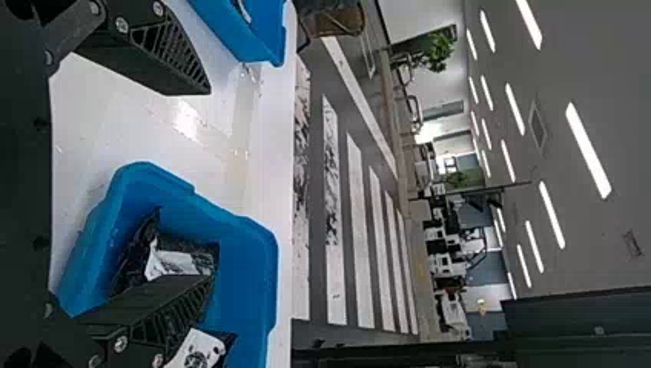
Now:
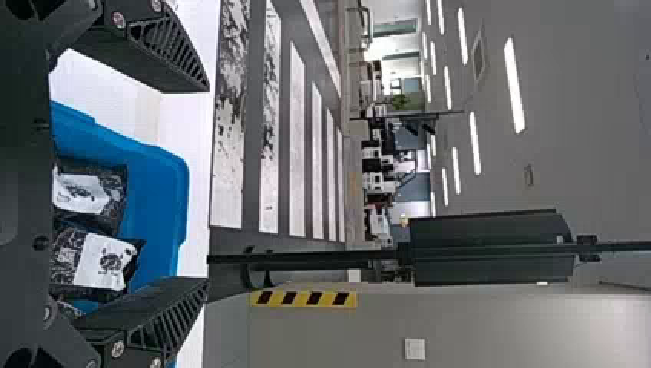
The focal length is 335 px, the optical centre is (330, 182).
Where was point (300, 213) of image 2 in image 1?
[368, 302]
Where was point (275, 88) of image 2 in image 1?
[335, 174]
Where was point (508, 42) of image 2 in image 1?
[570, 107]
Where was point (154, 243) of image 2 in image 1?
[242, 335]
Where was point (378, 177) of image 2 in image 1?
[445, 258]
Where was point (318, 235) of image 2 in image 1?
[389, 326]
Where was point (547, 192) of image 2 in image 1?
out of view
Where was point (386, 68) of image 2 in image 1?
[438, 148]
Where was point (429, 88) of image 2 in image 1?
[486, 163]
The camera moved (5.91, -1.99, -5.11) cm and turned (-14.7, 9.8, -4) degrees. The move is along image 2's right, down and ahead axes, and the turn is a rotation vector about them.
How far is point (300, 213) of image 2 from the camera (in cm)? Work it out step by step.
In image 1: (368, 302)
Lens distortion: small
With the camera's turn undone = (368, 302) rotated by (14.7, -9.8, 4) degrees = (305, 211)
Shift in x = 305 − 300 = 5 px, too small to triangulate
Estimated depth ≈ 383.2 cm
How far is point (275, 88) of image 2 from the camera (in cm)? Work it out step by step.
In image 1: (335, 174)
Lens distortion: small
With the camera's turn undone = (335, 174) rotated by (14.7, -9.8, 4) degrees = (280, 83)
Shift in x = 280 − 275 = 5 px, too small to triangulate
Estimated depth ≈ 326.0 cm
